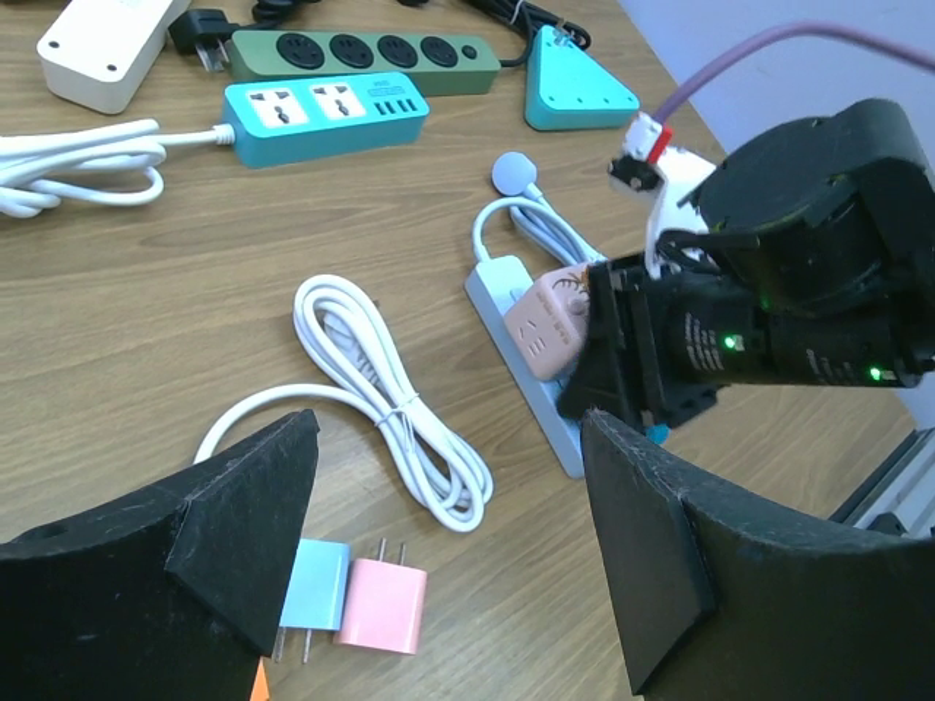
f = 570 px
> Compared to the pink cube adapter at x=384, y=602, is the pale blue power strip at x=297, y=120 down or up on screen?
up
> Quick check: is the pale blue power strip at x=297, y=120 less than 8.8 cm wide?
yes
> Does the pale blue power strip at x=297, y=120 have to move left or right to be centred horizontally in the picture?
right
